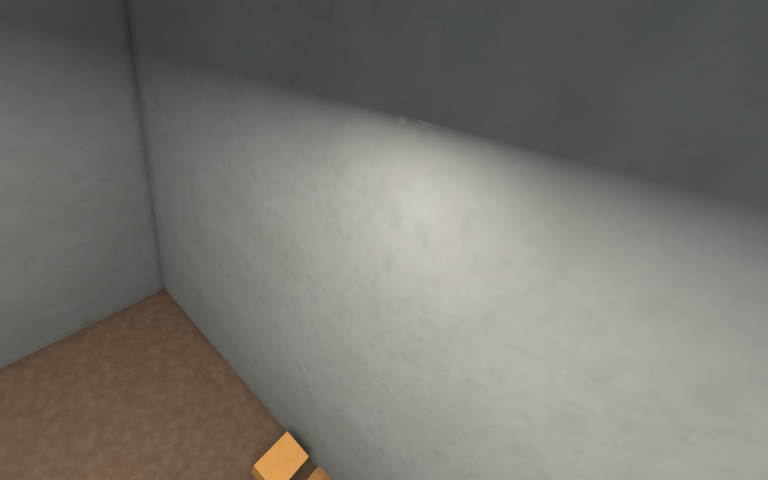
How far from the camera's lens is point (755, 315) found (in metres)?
0.49

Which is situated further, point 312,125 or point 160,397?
point 160,397

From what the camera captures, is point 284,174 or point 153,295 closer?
point 284,174

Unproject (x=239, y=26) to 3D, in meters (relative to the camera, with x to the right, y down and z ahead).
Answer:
(-0.371, -0.548, 0.871)

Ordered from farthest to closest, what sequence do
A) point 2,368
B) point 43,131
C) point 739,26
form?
point 2,368 → point 43,131 → point 739,26

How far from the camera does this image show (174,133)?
1.31 meters

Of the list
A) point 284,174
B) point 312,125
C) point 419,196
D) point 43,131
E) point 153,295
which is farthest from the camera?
point 153,295

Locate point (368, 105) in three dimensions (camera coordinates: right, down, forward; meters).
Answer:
(-0.034, -0.293, 0.739)

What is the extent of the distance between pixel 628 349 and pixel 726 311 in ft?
0.53

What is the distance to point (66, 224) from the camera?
149.0cm

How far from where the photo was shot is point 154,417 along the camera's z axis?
183.7cm

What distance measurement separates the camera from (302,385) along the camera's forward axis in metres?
1.59

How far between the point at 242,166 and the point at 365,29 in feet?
2.15

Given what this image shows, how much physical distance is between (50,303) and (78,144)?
3.040 feet

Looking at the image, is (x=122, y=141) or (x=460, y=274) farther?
(x=122, y=141)

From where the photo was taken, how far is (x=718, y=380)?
0.56 meters

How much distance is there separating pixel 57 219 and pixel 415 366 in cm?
161.2

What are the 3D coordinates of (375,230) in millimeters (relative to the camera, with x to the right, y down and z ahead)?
(-22, -25, 884)

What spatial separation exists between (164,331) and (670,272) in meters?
2.48

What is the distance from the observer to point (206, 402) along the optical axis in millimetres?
1968

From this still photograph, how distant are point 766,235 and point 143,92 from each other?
70.30 inches

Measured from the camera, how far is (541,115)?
55.1 centimetres

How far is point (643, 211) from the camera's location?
0.52 m
